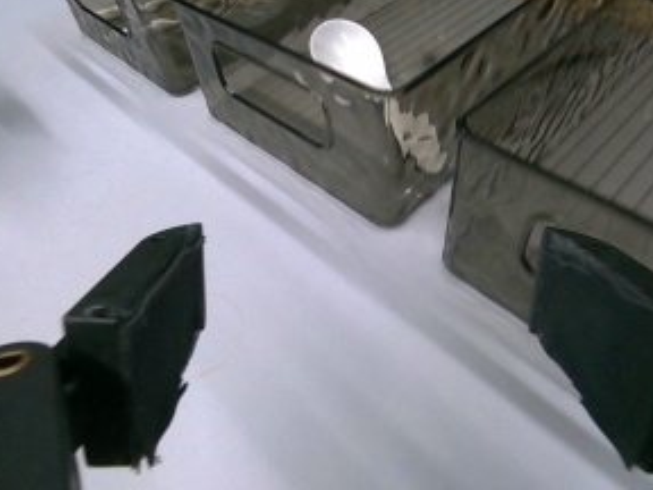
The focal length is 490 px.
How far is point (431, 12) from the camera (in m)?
0.36
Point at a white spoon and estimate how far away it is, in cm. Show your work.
Pixel: (345, 48)
Edges: (313, 31), (385, 65)
Apparent size = sqrt((385 - 313)^2 + (65 - 31)^2) = 80 px
Physical size ≈ 5.0 cm
Distance = focal length * physical size / apparent size = 490 * 5.0 / 80 = 30.6 cm
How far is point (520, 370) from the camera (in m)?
0.18
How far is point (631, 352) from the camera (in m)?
0.07
